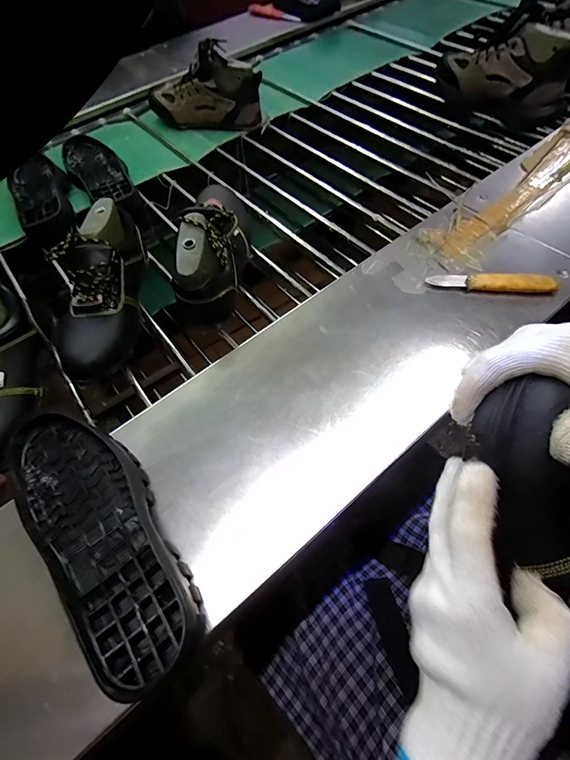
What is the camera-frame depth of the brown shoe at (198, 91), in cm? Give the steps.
Edges: (149, 95), (259, 95)
True size parallel to the image plane ≈ 24.3 cm
Apparent size = 259 − 149 = 110 px
Focal length ≈ 370 px
Distance from the camera = focal length × true size ÷ apparent size = 370 × 24.3 ÷ 110 = 81.7 cm
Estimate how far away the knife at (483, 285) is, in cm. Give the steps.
Edges: (425, 283), (559, 283)
True size parallel to the image plane ≈ 18.0 cm
Apparent size = 559 − 425 = 134 px
Distance from the camera = focal length × true size ÷ apparent size = 370 × 18.0 ÷ 134 = 49.7 cm
